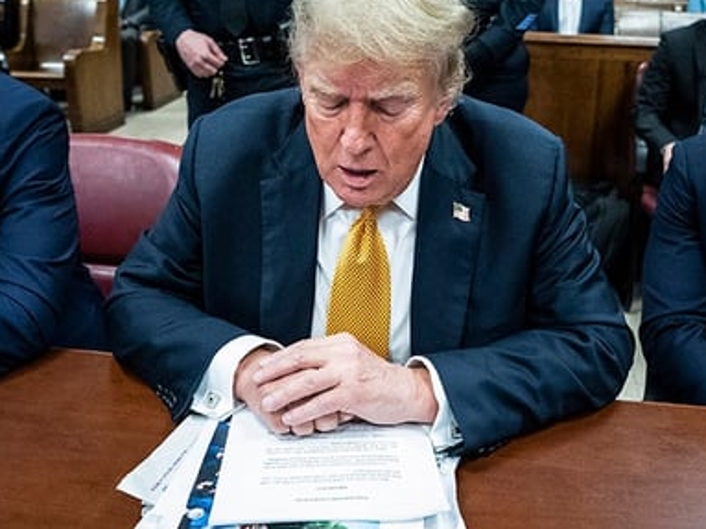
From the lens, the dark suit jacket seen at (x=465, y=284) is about 1.33 m away.
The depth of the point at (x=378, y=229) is 1.36 m.
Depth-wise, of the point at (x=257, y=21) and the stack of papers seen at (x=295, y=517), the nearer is the stack of papers seen at (x=295, y=517).
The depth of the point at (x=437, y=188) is 1.34 m.
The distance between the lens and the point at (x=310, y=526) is 0.97 m.
